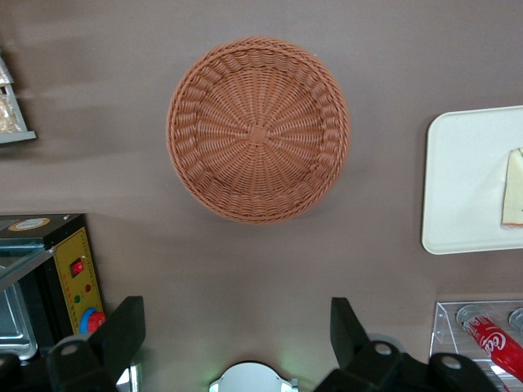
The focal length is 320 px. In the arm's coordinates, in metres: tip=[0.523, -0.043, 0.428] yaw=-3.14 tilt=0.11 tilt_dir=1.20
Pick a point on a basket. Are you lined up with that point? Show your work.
Basket: pixel (258, 131)
Spot straight below the gripper: (264, 167)
Offset right in the picture ≈ -0.010 m
Offset up in the picture ≈ 0.063 m
Picture right, in the arm's axes = (cos(yaw), sin(yaw)) = (cos(-3.14), sin(-3.14)) = (-1.000, -0.002)
Picture up, in the arm's axes = (-sin(yaw), cos(yaw)) = (0.002, -1.000)
Move = offset right × picture right + offset up × picture up = -0.010 × (-1.000, -0.002) + 0.063 × (0.002, -1.000) = (0.010, -0.063) m
Target = tip + move = (0.523, -0.043) + (0.010, -0.063) = (0.533, -0.106) m
Length of the move = √(0.010² + (-0.063)²) = 0.064 m
Lined up (within 0.02 m)? 0.064 ≥ 0.02, so no
